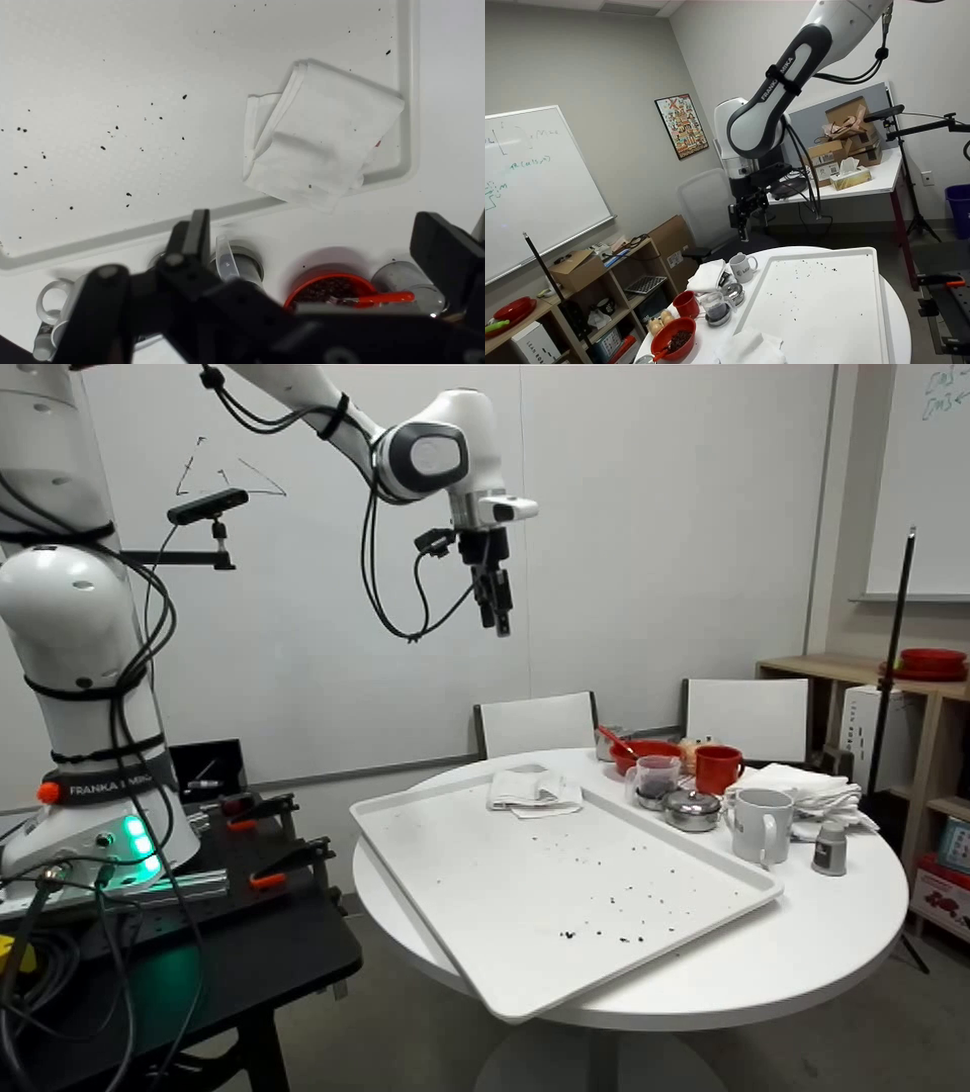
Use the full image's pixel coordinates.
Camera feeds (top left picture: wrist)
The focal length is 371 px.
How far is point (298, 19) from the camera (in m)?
0.45
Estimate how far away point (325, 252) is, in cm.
62.5
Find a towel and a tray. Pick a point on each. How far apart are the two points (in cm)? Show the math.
Towel: pixel (328, 129), depth ≈ 50.2 cm
Tray: pixel (144, 235), depth ≈ 55.8 cm
Difference across the image ≈ 30.4 cm
Depth difference = 55.8 − 50.2 = 5.6 cm
Straight-line distance = √(difference across the image² + depth difference²) = √(30.4² + 5.6²) = 30.9 cm
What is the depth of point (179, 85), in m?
0.47
